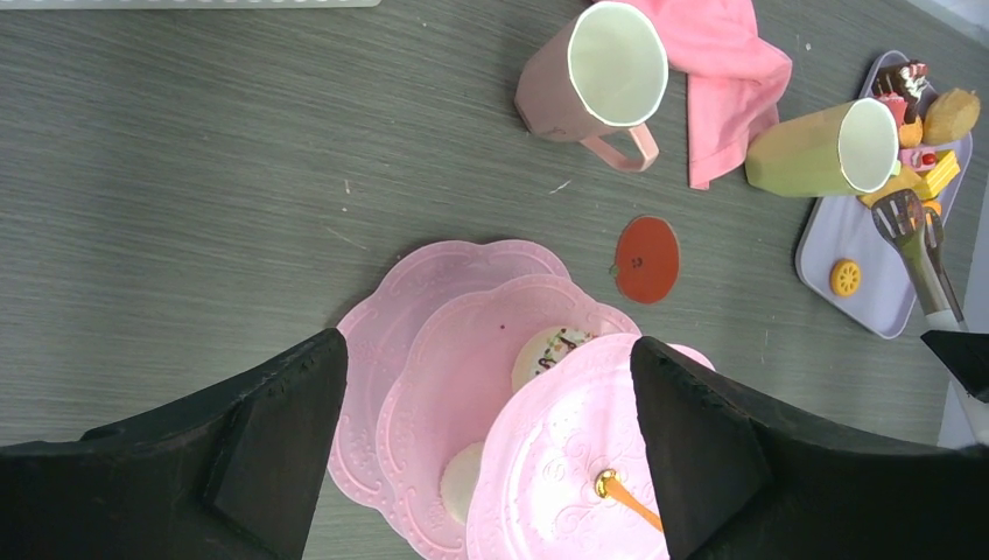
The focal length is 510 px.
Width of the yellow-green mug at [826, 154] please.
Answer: Around 7.6 cm
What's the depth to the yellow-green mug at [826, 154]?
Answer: Around 44.0 cm
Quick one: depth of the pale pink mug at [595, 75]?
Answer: Around 39.0 cm
